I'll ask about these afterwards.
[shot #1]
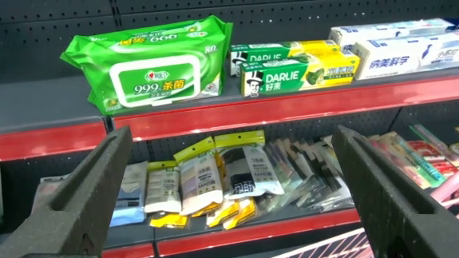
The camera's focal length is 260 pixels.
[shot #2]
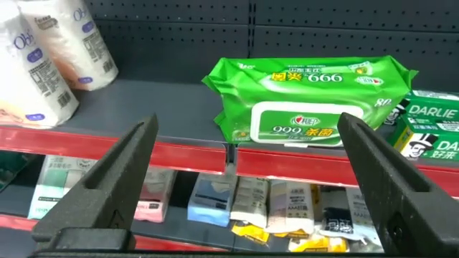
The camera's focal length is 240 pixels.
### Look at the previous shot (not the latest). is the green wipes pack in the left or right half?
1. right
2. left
2

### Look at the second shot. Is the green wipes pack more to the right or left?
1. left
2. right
2

